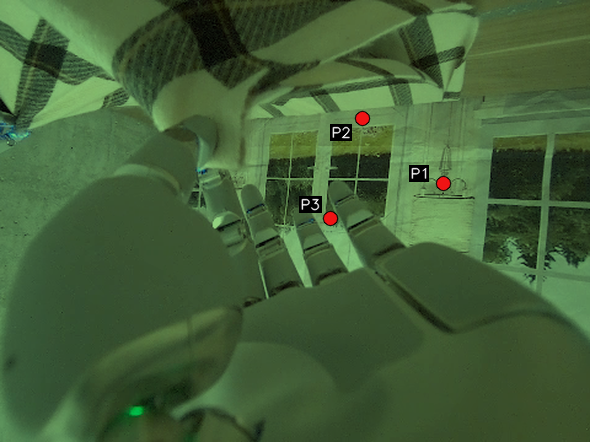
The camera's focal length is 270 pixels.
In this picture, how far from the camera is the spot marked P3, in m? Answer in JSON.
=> {"result_m": 0.759}
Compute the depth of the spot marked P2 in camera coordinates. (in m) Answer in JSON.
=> {"result_m": 0.744}
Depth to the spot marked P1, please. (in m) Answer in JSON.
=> {"result_m": 0.665}
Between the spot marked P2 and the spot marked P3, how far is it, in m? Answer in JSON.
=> {"result_m": 0.249}
